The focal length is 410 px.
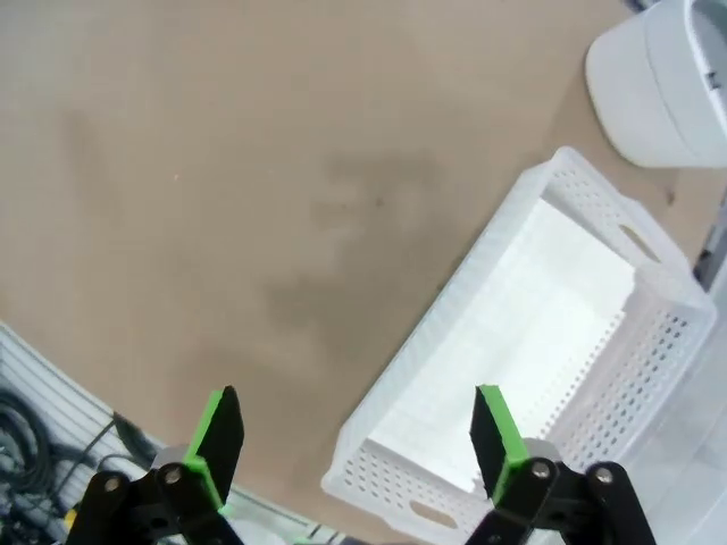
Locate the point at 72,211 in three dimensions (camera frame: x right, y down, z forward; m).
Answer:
(-0.257, -0.062, 0.296)

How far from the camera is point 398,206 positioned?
1.005 feet

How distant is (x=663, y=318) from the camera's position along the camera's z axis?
1.016 ft

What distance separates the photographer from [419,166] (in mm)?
300

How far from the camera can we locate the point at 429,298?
32.2cm

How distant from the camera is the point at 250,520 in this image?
0.51 meters

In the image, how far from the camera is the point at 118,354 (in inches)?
12.77

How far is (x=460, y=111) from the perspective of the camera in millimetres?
292

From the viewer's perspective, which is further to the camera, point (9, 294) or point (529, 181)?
point (9, 294)

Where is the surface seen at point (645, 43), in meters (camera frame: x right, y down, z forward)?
(0.190, -0.161, 0.197)

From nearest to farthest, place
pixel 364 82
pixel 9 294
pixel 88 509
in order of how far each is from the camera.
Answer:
1. pixel 88 509
2. pixel 364 82
3. pixel 9 294

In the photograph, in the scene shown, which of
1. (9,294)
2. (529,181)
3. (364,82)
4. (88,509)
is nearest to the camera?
(88,509)

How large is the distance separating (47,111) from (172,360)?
262mm

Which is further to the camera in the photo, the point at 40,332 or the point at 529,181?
the point at 40,332

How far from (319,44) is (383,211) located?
14.0 cm

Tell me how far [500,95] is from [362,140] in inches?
4.55

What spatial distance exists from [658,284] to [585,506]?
30.2 centimetres

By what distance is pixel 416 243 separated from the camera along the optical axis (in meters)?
0.31

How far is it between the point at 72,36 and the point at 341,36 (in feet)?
0.84

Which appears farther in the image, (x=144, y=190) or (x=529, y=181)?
(x=144, y=190)

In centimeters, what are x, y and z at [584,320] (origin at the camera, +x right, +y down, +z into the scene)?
(19.3, 3.4, 32.7)

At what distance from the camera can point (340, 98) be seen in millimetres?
288

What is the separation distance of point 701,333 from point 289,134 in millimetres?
371
